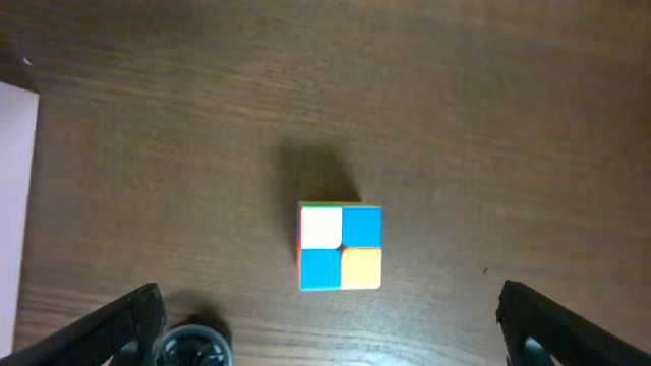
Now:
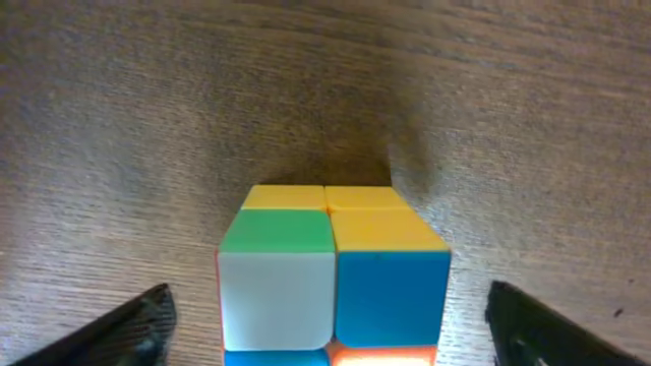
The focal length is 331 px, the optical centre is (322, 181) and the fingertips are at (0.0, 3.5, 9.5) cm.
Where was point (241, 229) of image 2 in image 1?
[306, 205]
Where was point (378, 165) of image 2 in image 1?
[352, 192]
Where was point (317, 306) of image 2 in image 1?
[336, 229]
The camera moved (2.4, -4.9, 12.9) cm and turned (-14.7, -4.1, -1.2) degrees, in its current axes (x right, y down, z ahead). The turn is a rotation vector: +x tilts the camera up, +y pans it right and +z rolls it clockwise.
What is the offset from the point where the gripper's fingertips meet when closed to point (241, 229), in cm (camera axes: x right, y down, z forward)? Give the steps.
In image 1: (306, 205)
Lens distortion: small
With the camera's turn undone = (306, 205) rotated by (14.7, 4.1, 1.2) degrees = (330, 119)
Disparity in y = 119 - 229 = -110 px
Pixels from centre = 119 - 181 = -62 px
Depth = (focal length * move down - pixels from centre * move ahead) / disparity = (331 * (-4.9) - (-62) * 12.9) / (-110) = (-1621.9 - (-799.8)) / (-110) = -822.1 / (-110) = 7.5 cm
Right of the camera = (x - centre x) * depth / focal length = (241 - 322) * 7.5 / 331 = -1.8 cm
Down from the camera = (y - centre y) * depth / focal length = (229 - 181) * 7.5 / 331 = 1.1 cm
From the fingertips = (right, down, depth) - fingertips = (-1.8, 1.1, 7.5) - (0.0, 3.5, 9.5) = (-1.8, -2.4, -2.0) cm
Would closing now pinch that exact spot? no
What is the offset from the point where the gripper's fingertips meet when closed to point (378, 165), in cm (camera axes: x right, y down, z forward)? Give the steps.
In image 1: (352, 192)
Lens distortion: small
With the camera's turn undone = (352, 192) rotated by (14.7, 4.1, 1.2) degrees = (378, 106)
Disparity in y = 106 - 165 = -59 px
Pixels from centre = 106 - 181 = -75 px
Depth = (focal length * move down - pixels from centre * move ahead) / disparity = (331 * (-4.9) - (-75) * 12.9) / (-59) = (-1621.9 - (-967.5)) / (-59) = -654.4 / (-59) = 11.1 cm
Right of the camera = (x - centre x) * depth / focal length = (378 - 322) * 11.1 / 331 = 1.9 cm
Down from the camera = (y - centre y) * depth / focal length = (165 - 181) * 11.1 / 331 = -0.5 cm
From the fingertips = (right, down, depth) - fingertips = (1.9, -0.5, 11.1) - (0.0, 3.5, 9.5) = (1.9, -4.0, 1.6) cm
Would closing now pinch that exact spot? no
